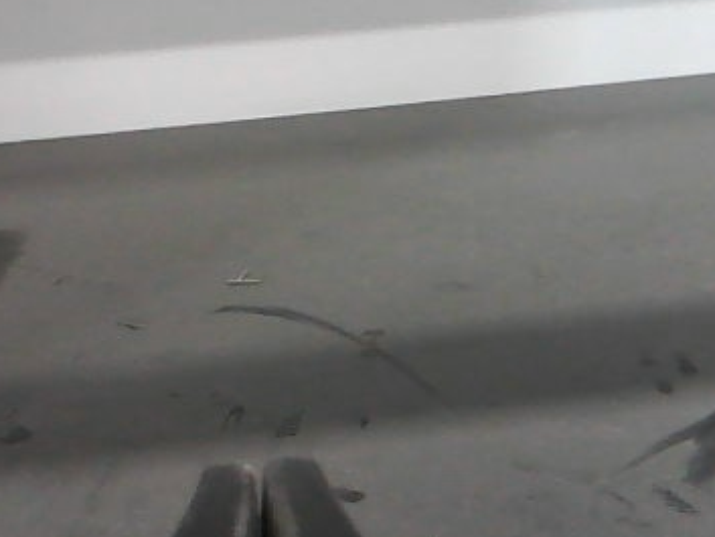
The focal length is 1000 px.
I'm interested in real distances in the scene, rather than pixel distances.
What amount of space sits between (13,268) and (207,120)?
0.347m

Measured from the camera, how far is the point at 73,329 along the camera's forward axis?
1.829 feet

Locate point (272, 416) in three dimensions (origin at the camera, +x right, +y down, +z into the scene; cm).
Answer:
(-4.0, 7.0, 46.9)

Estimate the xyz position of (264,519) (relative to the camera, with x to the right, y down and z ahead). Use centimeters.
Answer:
(-0.9, 2.5, 10.0)

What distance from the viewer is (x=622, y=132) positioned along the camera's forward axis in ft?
2.824

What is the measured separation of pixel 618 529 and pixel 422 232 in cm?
31.6

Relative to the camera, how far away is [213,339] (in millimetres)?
543

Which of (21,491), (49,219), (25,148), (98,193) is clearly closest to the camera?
(21,491)

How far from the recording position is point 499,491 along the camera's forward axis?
415 millimetres

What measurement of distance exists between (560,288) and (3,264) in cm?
35.5

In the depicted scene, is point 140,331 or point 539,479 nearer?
point 539,479

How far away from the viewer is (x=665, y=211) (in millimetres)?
695

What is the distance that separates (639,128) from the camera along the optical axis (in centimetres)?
87.2

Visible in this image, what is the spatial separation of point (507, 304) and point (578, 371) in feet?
0.261

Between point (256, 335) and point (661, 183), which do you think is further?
point (661, 183)

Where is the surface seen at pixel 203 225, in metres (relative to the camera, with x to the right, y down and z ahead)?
(-0.109, -0.030, 0.703)

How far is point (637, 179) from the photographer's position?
0.758 m

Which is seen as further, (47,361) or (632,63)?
(632,63)

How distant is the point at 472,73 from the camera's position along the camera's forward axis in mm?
989

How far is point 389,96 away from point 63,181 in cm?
33.8

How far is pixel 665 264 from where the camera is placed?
0.617 m

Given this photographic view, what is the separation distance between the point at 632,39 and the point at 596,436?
0.654 meters

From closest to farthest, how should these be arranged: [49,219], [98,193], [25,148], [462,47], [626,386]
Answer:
[626,386] → [49,219] → [98,193] → [25,148] → [462,47]
